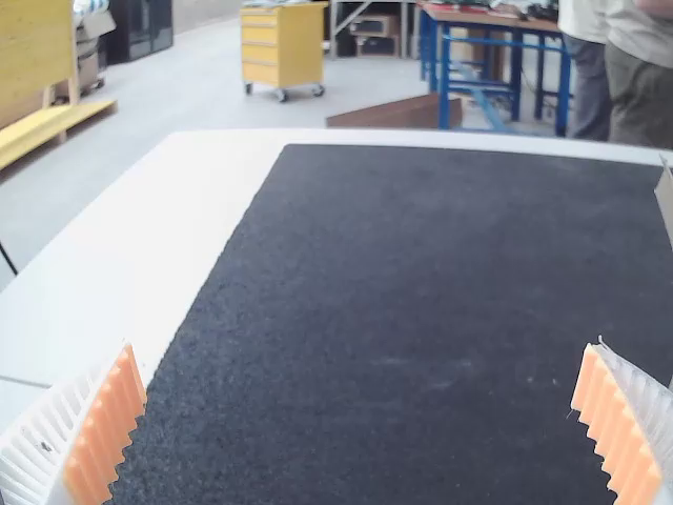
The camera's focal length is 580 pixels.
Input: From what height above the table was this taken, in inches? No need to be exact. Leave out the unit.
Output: 11
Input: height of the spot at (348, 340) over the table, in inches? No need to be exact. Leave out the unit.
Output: 0
